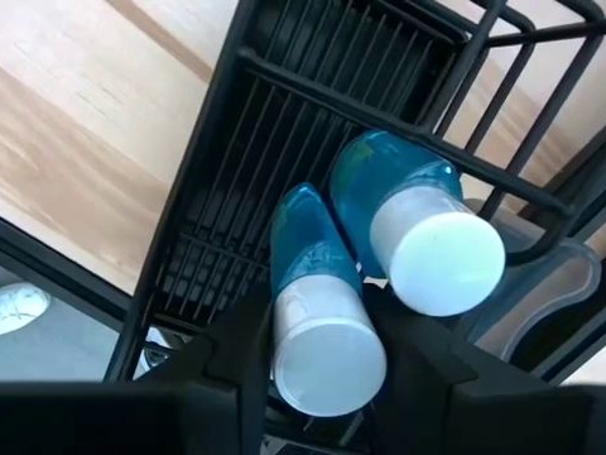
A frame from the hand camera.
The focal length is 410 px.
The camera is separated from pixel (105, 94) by 15.4 centimeters.
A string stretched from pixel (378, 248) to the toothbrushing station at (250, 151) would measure 8.7 centimeters.
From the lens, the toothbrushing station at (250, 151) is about 16.1 centimeters away.
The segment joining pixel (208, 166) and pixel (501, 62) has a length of 12.7 centimeters.
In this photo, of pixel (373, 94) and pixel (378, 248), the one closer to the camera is pixel (378, 248).
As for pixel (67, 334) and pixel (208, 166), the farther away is pixel (67, 334).
